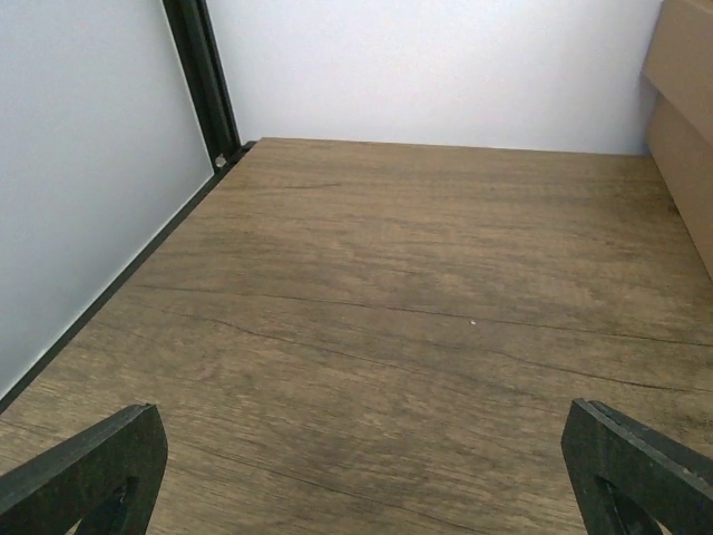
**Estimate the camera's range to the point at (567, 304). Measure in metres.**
I'd estimate 0.258 metres.

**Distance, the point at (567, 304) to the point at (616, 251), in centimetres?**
Estimated: 6.9 centimetres.

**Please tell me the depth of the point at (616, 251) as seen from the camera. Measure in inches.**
The depth is 11.5 inches.

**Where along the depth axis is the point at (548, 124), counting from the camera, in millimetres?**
429 millimetres, roughly.

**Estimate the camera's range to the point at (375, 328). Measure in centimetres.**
The depth is 25.4 centimetres.

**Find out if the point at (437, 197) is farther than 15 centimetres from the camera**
Yes.

